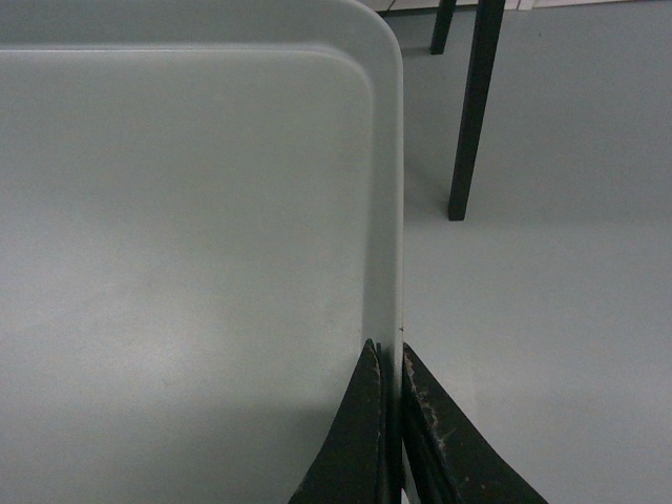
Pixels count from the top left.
Can you tell if the surface at (222,405) is closer to the camera than the tray seen at (190,210)? Return a boolean.

true

Range to the surface at (332,91), in cm? A rough figure will do.

14

depth of the surface at (61,333)
Measure in cm. A rough figure will do.

11

